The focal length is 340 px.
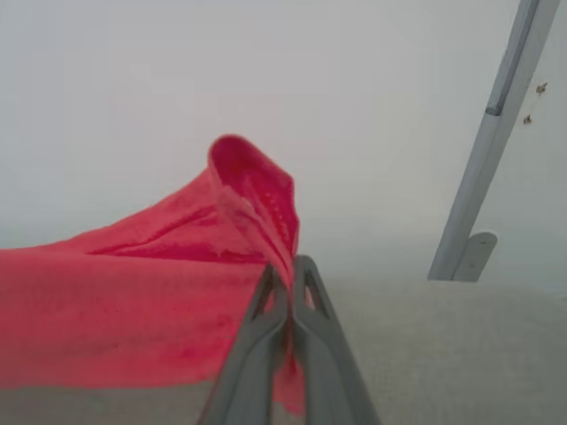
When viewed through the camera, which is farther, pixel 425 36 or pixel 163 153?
pixel 163 153

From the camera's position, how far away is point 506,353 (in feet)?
0.864

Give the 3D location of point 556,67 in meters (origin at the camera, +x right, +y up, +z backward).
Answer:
(0.285, 0.152, -0.343)

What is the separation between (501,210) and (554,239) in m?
0.115

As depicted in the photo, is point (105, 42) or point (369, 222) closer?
point (105, 42)

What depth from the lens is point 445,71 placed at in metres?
0.353

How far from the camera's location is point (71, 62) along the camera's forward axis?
0.369 metres

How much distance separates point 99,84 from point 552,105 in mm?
515

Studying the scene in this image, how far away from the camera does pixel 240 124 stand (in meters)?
0.408

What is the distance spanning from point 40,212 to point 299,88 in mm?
444

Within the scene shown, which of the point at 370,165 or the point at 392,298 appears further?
the point at 370,165

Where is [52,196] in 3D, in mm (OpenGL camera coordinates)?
(-344, 24, -498)

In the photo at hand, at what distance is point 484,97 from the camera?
0.369 meters

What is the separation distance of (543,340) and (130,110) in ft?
1.563

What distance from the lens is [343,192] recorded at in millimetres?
464

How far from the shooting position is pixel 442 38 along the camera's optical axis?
33.1 cm

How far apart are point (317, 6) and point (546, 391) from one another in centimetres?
37.2

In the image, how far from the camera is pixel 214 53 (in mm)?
354

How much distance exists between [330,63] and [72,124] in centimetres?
32.5

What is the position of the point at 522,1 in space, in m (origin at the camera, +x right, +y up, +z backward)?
(0.224, 0.199, -0.306)

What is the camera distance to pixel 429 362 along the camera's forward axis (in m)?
0.259
